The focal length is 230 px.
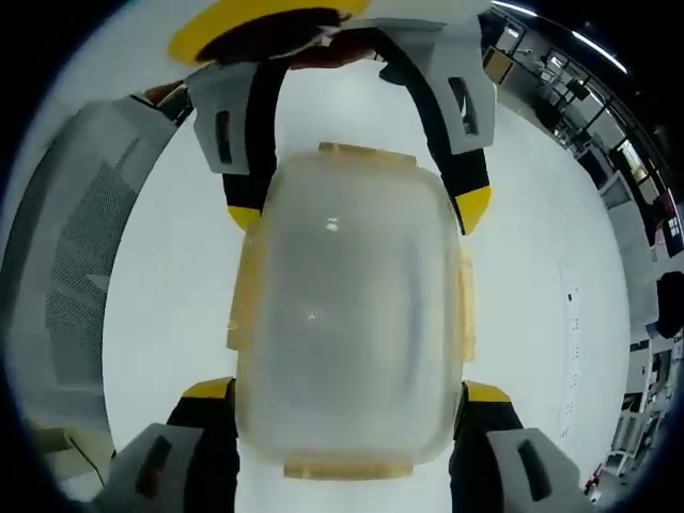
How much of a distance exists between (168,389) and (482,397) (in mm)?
230

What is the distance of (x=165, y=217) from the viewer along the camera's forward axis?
0.592 feet

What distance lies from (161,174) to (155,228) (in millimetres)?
85

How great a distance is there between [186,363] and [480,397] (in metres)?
0.205

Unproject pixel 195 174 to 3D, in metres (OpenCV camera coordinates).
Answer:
(-0.169, -0.111, 0.198)

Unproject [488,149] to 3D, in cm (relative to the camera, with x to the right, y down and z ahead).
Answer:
(22.8, -19.3, 26.0)

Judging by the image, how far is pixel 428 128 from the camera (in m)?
0.075

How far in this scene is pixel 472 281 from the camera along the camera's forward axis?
18.7cm

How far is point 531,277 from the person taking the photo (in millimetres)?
198

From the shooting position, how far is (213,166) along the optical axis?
0.087 metres

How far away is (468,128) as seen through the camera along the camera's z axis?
0.066 metres

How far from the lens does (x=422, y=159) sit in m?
0.228

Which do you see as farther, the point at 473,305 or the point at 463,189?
the point at 473,305

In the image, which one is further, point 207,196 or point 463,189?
point 207,196

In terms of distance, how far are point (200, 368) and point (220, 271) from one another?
84 mm

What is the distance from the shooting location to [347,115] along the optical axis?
242 mm
